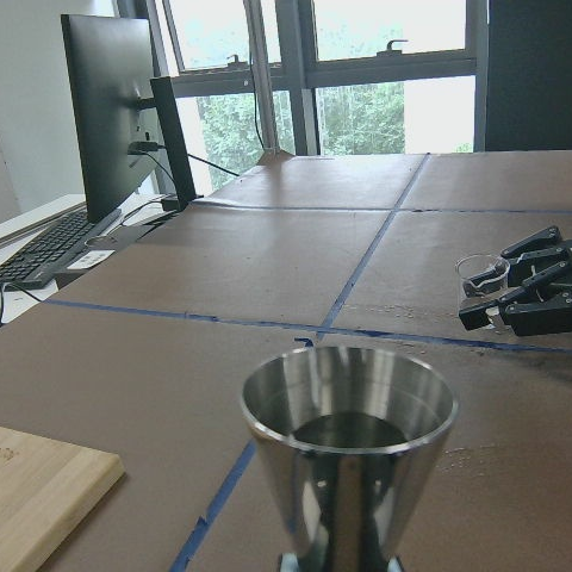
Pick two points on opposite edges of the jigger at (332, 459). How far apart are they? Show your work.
True size ≈ 5.6 cm
Edge pixels: (261, 459), (436, 459)
Apparent size = 436 - 261 = 175 px
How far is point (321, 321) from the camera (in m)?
0.62
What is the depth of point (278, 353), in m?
0.57
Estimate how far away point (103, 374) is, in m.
0.57
